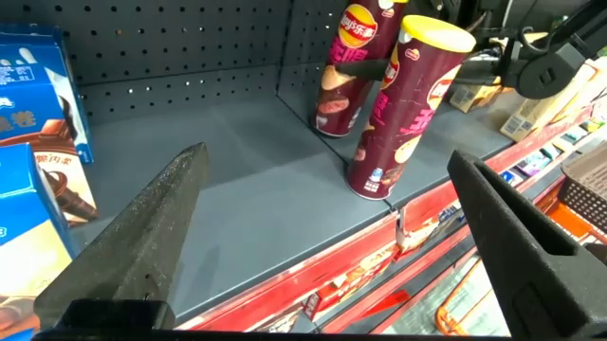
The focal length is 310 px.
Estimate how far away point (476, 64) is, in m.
0.395
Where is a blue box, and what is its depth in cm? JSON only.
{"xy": [30, 42], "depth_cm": 25.7}
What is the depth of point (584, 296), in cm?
6.4
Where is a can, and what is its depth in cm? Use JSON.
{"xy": [434, 44], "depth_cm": 26.7}
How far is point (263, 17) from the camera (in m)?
0.443
